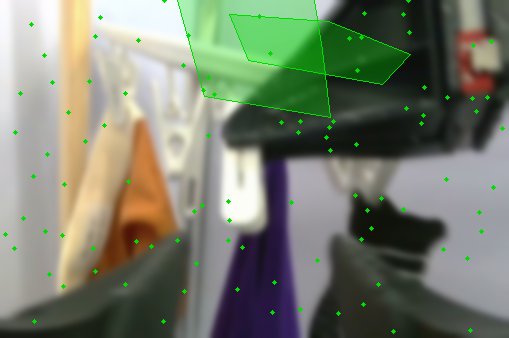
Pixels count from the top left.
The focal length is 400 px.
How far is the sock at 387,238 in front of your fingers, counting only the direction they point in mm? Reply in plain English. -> Estimated 38 mm.
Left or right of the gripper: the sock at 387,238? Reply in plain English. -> Looks like right.
